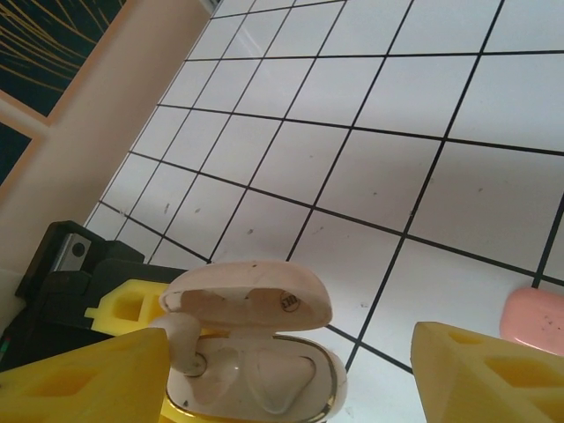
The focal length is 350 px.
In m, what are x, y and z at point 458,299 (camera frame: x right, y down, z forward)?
(0.135, 0.064, 0.264)

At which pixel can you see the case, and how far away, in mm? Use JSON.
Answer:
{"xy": [265, 374], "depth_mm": 101}

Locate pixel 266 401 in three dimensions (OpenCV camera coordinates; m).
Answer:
(-0.004, 0.053, 0.098)

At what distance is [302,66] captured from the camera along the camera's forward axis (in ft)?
1.536

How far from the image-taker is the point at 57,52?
1.855 feet

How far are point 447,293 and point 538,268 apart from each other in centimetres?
6.4

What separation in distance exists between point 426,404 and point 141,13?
762 mm

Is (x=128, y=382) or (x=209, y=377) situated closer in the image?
(x=128, y=382)

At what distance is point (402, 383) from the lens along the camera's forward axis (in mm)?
260

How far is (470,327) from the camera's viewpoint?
253 millimetres

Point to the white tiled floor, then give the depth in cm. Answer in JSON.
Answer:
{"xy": [370, 176], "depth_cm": 34.6}

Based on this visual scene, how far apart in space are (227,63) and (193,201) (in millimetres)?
251

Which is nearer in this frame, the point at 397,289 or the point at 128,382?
the point at 128,382

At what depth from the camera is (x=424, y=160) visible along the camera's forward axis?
1.065 ft

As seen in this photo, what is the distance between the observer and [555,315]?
0.706 feet

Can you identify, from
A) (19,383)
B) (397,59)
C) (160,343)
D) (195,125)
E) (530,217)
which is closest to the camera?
(19,383)

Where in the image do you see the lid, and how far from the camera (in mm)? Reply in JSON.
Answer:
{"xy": [251, 295], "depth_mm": 106}

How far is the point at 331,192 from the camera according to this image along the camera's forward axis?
1.189ft

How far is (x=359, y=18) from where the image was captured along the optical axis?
45.1cm

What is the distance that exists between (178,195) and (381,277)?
310 millimetres
